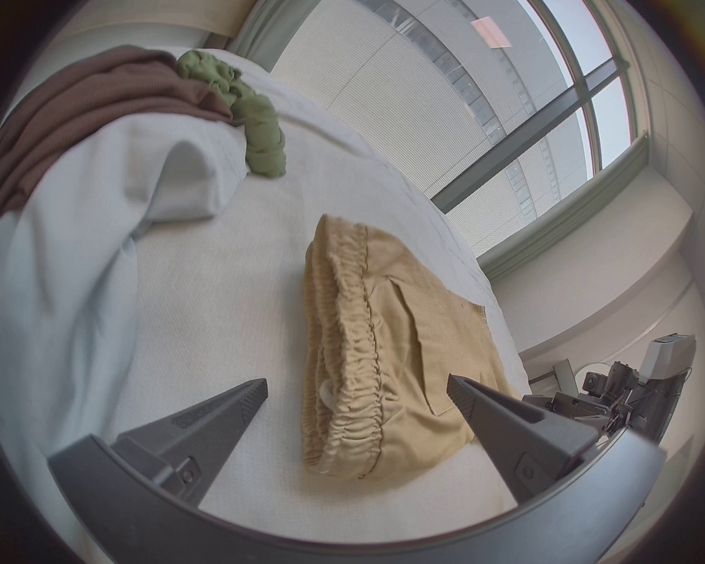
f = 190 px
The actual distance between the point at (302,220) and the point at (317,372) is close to 15cm.
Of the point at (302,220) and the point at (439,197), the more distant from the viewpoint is the point at (439,197).
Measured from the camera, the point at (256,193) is 16cm away.
